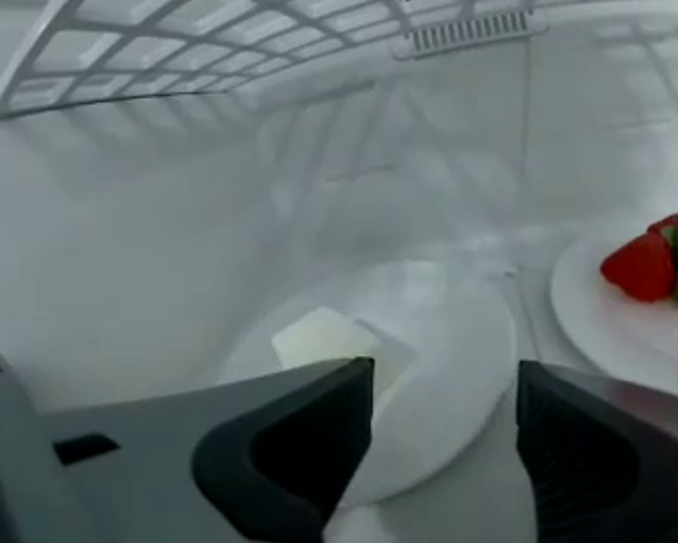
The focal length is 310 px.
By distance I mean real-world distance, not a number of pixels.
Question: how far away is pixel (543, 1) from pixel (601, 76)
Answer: 7.1 centimeters

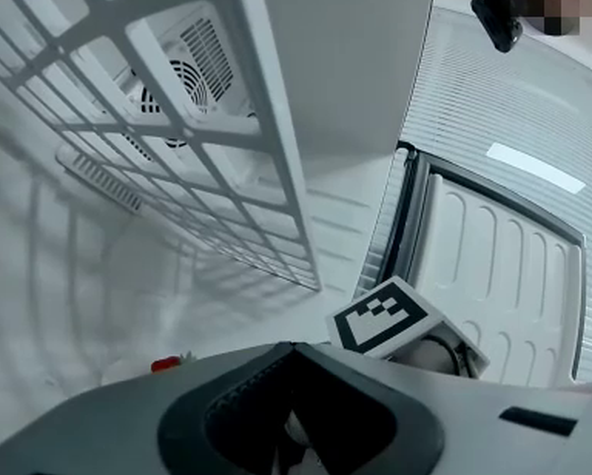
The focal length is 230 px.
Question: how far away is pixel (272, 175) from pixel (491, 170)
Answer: 49.8 centimeters

